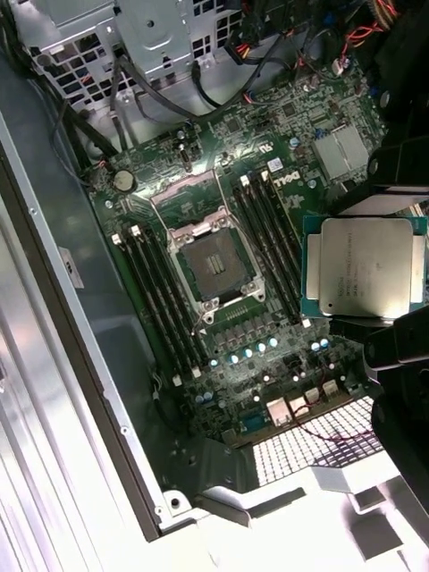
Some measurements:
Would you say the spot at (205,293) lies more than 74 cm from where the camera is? no
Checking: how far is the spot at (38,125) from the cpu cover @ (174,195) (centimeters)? 13.1 cm
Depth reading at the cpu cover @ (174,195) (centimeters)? 35.3 cm
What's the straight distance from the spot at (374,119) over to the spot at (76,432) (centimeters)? 44.4 cm
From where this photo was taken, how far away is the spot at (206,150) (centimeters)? 35.4 cm
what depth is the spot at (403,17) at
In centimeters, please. 27.8 cm
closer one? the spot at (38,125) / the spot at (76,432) the spot at (38,125)
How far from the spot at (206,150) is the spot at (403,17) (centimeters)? 19.2 cm
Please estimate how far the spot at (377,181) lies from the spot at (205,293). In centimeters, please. 25.0 cm
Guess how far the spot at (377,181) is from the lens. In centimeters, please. 10.7 cm
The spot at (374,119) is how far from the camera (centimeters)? 35.3 cm
